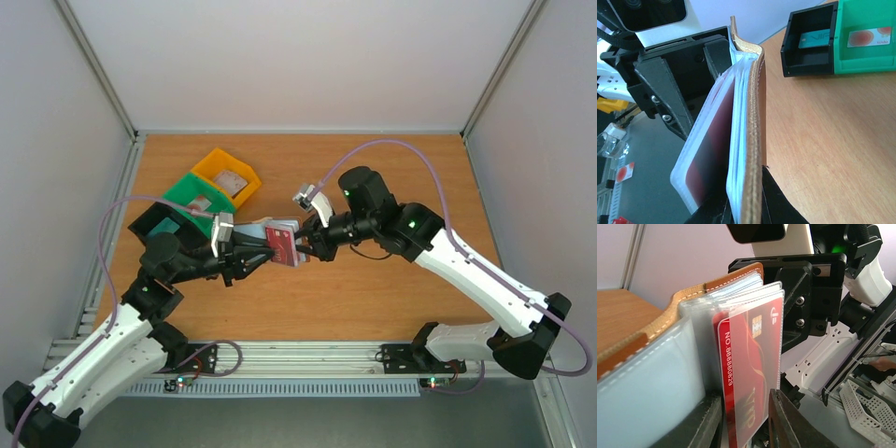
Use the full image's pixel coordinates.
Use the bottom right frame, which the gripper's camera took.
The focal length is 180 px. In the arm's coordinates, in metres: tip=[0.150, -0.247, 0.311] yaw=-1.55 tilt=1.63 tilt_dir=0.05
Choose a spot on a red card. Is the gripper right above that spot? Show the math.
Red card: at (751, 364)
Spot straight below the gripper: (746, 399)
Gap right in the picture: about -0.005 m, after correcting for the viewing angle (in raw pixels, the point is right of the landing spot)
Gap up in the picture: about 0.006 m
Picture right, in the arm's axes = (cos(yaw), sin(yaw)) = (cos(-1.55), sin(-1.55)) = (0.021, -1.000)
Picture up, in the arm's axes = (-sin(yaw), cos(yaw)) = (1.000, 0.021)
Move = gap right * picture right + gap up * picture up = -0.005 * (0.021, -1.000) + 0.006 * (1.000, 0.021) = (0.006, 0.005) m
New position = tip + move = (0.150, -0.247) + (0.006, 0.005) = (0.156, -0.242) m
Distance to move = sqrt(0.006^2 + 0.005^2) = 0.008 m
Lined up (within 0.02 m)? 0.008 < 0.02, so yes
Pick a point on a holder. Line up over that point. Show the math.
Holder: at (648, 383)
Spot straight below the gripper: (746, 399)
Gap right in the picture: about -0.041 m
Gap up in the picture: about -0.030 m, after correcting for the viewing angle (in raw pixels, the point is above the landing spot)
Picture right, in the arm's axes = (cos(yaw), sin(yaw)) = (cos(-1.55), sin(-1.55)) = (0.021, -1.000)
Picture up, in the arm's axes = (-sin(yaw), cos(yaw)) = (1.000, 0.021)
Move = gap right * picture right + gap up * picture up = -0.041 * (0.021, -1.000) + (-0.030) * (1.000, 0.021) = (-0.031, 0.040) m
New position = tip + move = (0.150, -0.247) + (-0.031, 0.040) = (0.119, -0.207) m
Distance to move = sqrt((-0.031)^2 + 0.040^2) = 0.051 m
Lined up to begin with (within 0.02 m)? 0.051 >= 0.02, so no
